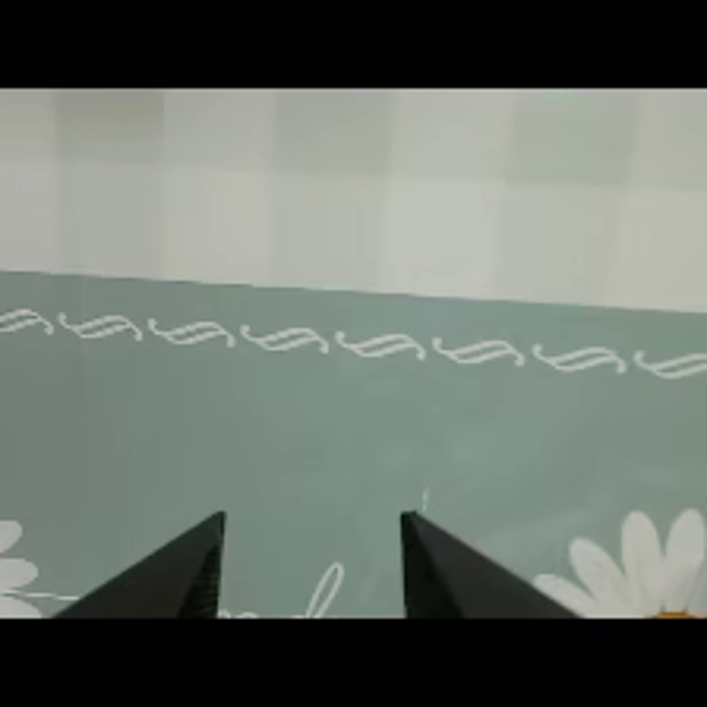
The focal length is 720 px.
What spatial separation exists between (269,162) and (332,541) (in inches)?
5.80

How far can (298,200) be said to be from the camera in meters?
0.262

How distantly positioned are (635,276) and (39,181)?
0.219 m

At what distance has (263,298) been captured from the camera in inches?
10.63

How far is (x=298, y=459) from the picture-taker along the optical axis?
0.283 m

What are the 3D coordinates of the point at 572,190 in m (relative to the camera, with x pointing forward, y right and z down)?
(0.250, 0.092, -0.070)

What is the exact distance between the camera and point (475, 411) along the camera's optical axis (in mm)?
271

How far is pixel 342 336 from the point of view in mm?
270

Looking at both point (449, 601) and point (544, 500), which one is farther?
point (544, 500)

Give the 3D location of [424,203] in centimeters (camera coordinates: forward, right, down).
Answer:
(25.7, 4.2, -6.7)

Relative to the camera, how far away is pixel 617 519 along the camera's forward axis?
10.74 inches

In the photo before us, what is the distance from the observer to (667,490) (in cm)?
26.8

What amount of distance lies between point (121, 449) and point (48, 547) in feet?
0.184

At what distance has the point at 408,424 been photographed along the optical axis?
275mm

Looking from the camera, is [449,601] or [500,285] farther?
[500,285]

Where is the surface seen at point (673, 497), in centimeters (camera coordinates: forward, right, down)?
(26.9, 13.6, 3.8)

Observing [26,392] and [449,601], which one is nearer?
[449,601]

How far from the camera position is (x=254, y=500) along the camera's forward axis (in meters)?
0.290

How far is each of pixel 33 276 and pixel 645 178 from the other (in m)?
0.224

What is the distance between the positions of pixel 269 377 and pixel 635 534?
0.151m

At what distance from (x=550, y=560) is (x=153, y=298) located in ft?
0.601
